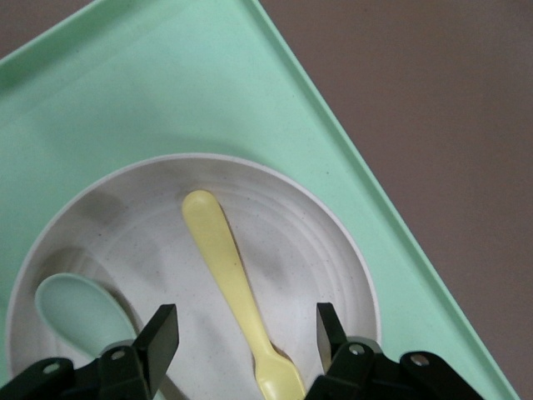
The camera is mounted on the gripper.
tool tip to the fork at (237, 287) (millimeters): 27
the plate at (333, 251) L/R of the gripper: right
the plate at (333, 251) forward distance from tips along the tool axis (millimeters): 30
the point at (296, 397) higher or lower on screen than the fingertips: lower
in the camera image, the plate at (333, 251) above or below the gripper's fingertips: above
